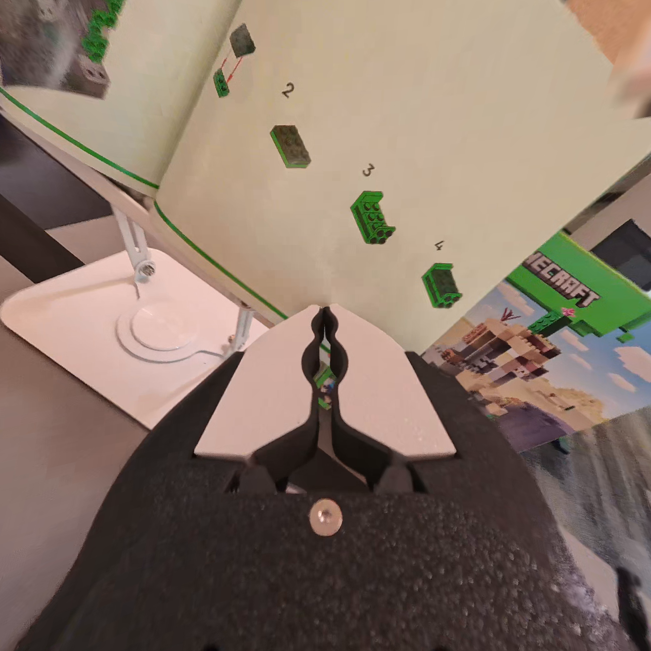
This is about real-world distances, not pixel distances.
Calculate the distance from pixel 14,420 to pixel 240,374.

25.1 centimetres

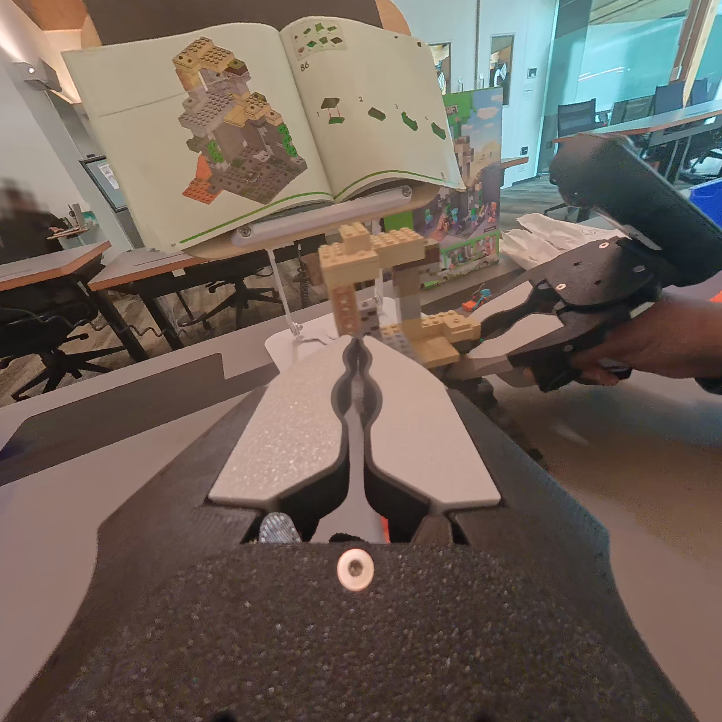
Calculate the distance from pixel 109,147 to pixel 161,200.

6.1 centimetres

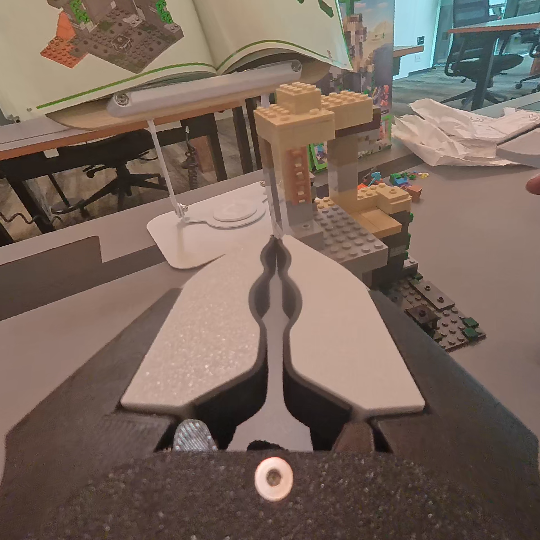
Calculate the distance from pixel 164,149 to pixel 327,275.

368.5 centimetres

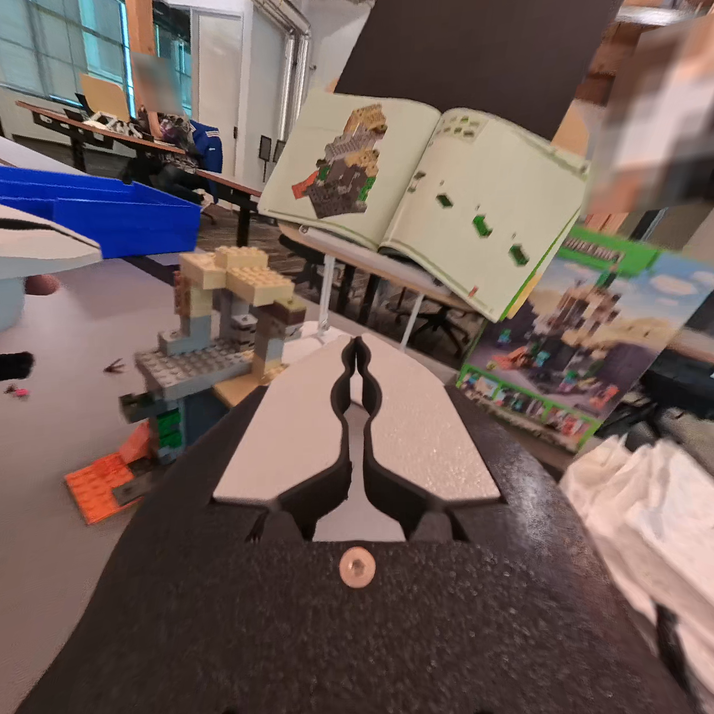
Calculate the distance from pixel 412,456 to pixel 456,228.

30.5 centimetres

